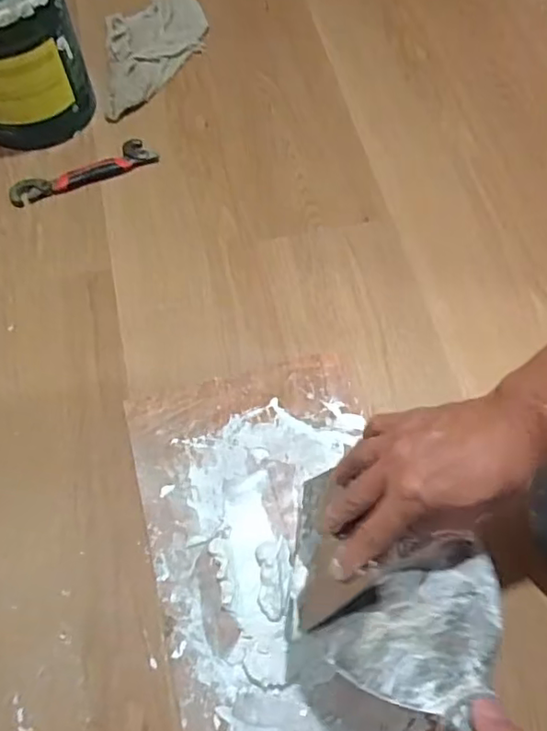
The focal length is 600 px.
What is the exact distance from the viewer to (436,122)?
82.1 cm

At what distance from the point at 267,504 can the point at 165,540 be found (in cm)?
10.2

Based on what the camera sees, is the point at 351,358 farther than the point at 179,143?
No

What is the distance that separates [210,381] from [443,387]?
10.11 inches

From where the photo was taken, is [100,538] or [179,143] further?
[179,143]

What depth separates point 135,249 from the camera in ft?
2.417

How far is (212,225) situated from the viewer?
0.746m

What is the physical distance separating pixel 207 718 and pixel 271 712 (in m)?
0.054

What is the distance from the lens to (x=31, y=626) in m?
0.557

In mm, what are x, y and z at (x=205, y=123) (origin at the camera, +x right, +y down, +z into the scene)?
(-92, -327, 815)

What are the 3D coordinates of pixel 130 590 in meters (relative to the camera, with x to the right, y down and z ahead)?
(-0.137, 0.215, 0.577)

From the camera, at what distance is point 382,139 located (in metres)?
0.817

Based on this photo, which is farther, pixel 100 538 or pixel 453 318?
pixel 453 318

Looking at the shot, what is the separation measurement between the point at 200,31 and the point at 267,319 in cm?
49.9

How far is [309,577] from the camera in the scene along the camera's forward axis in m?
0.457

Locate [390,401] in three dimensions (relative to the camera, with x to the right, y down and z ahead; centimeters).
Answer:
(12.8, 4.0, 65.2)

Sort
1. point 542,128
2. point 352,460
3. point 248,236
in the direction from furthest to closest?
point 542,128 → point 248,236 → point 352,460

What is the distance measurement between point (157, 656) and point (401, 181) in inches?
24.62

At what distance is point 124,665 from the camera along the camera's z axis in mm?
545

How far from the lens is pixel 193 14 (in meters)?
0.905

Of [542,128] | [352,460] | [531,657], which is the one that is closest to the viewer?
[352,460]

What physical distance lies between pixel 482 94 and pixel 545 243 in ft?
0.917

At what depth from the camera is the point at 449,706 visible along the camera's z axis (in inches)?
14.56
